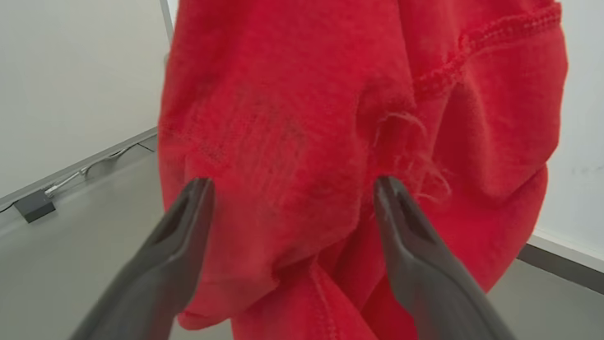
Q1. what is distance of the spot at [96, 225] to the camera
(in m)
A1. 0.864 m

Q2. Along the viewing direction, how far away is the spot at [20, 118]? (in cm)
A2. 77.5 cm

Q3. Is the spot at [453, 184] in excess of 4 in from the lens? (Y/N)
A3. Y

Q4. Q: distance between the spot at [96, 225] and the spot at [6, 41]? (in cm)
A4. 39.1 cm

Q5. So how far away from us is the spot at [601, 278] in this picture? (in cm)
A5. 59.6 cm

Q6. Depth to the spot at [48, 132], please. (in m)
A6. 0.823 m

